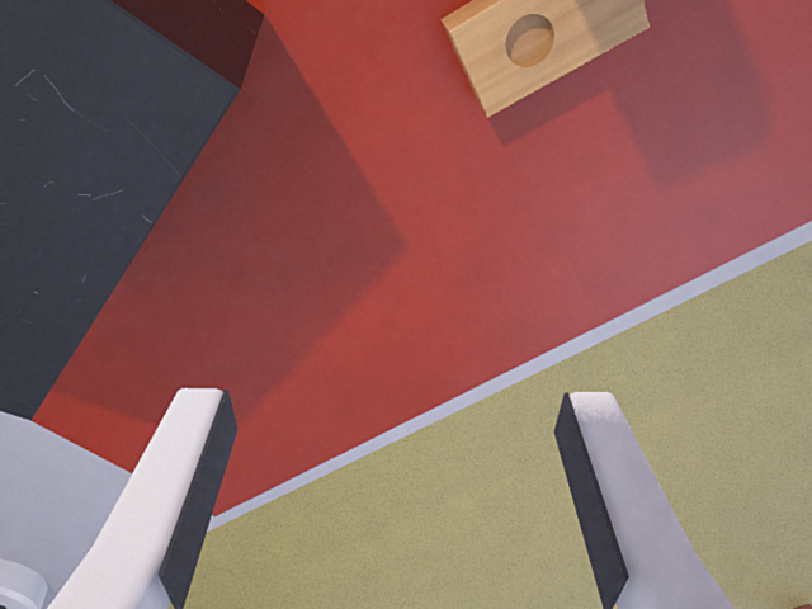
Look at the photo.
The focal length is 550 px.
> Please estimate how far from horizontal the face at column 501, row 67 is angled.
Approximately 0 degrees
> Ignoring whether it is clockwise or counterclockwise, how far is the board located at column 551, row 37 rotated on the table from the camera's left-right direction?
Approximately 28 degrees
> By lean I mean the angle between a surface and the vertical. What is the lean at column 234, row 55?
Approximately 0 degrees
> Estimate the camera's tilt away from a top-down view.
Approximately 40 degrees
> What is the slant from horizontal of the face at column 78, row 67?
Approximately 0 degrees
